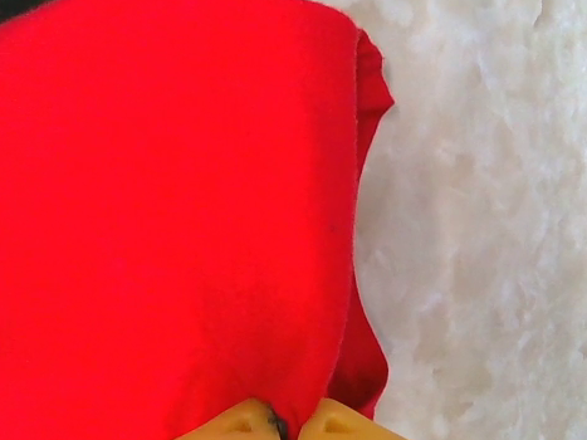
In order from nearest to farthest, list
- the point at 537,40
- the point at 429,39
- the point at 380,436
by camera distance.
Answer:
the point at 380,436 < the point at 429,39 < the point at 537,40

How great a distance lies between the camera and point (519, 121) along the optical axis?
29.4 centimetres

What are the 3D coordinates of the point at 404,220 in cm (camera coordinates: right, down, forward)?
(5.9, 0.1, 26.7)

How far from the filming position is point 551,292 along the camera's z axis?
1.043ft

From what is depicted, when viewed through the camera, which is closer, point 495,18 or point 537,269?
point 495,18

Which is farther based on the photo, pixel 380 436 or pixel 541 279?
pixel 541 279

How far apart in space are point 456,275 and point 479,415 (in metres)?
0.094

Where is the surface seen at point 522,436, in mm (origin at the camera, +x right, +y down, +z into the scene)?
(151, 143, 320)

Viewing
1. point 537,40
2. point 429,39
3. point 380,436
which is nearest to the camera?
point 380,436

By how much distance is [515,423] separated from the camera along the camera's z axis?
316 mm

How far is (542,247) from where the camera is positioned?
1.021 ft

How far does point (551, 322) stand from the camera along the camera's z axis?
0.321m

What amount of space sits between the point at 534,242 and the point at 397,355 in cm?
11.6

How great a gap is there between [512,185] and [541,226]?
0.121 feet

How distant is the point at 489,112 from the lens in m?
0.284

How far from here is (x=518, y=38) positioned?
0.288 meters

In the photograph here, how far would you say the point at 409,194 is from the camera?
0.877 feet

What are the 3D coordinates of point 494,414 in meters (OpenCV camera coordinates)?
(0.128, 0.123, 0.308)

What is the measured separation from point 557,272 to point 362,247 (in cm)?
14.9

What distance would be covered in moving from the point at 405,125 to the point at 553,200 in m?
0.121

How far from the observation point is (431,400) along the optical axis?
28.6cm

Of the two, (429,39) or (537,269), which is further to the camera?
(537,269)

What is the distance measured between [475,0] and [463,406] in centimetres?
23.4
